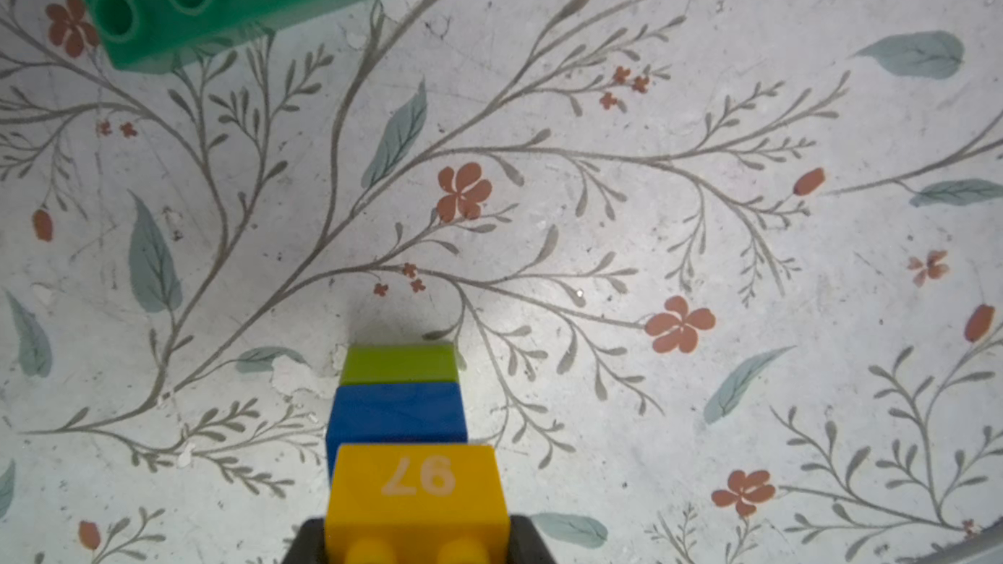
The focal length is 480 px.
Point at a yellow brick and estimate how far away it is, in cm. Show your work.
Position in the image: (416, 505)
Edge pixels: (329, 557), (505, 557)
Span in pixels = 505 - 329 = 176 px
Real span ~ 2.9 cm
Depth = focal length * real span / span in pixels = 480 * 2.9 / 176 = 7.9 cm
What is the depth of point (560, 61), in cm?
11.7
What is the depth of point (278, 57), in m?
0.12
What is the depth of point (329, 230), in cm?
13.0
